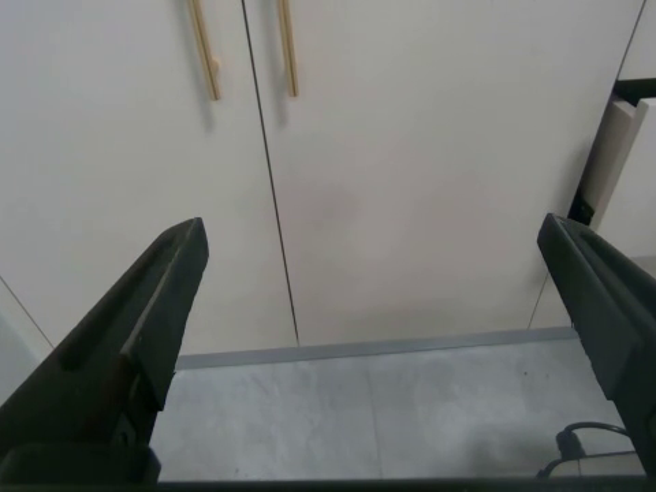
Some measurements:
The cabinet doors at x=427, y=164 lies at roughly 20.9 inches from the camera.
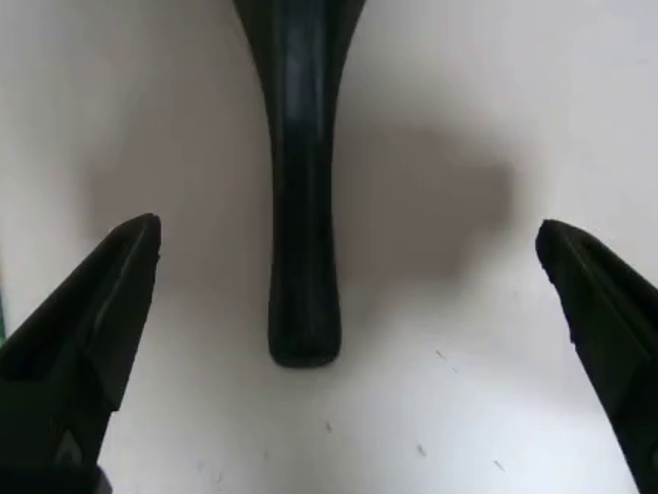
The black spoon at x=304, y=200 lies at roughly 5.5 inches from the camera.
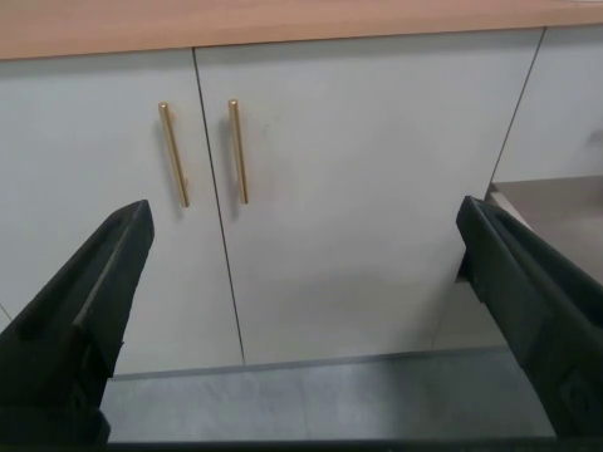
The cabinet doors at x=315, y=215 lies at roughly 23.4 inches from the camera.
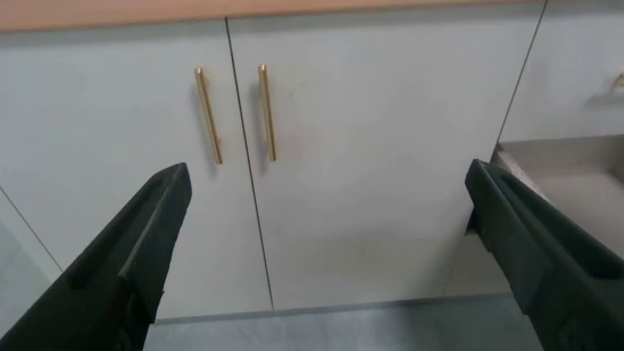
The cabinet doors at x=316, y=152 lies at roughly 22.0 inches from the camera.
